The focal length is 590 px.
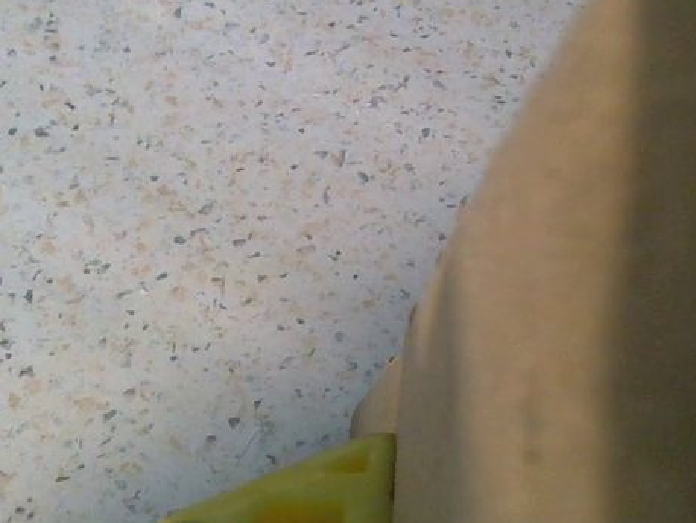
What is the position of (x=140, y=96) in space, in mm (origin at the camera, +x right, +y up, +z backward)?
(-63, 50, -184)

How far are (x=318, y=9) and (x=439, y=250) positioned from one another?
0.094 m

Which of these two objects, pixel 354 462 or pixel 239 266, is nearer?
pixel 354 462

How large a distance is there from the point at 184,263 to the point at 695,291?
0.134 m

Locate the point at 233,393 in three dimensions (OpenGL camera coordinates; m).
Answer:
(-0.029, -0.034, -0.157)

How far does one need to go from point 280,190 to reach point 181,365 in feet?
0.185

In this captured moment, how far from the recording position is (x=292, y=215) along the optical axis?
0.572 ft

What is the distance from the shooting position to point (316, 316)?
165mm

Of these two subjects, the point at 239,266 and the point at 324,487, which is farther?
the point at 239,266

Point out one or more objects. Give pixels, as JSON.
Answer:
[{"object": "cardboard", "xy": [642, 265]}]

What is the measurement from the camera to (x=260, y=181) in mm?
177

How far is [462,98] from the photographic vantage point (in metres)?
0.192

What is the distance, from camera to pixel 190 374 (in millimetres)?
157

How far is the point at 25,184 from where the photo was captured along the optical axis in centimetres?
17.2

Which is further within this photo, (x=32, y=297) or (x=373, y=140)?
(x=373, y=140)

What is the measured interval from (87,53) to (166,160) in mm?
46

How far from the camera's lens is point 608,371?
0.198 feet

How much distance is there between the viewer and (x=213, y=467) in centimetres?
15.0
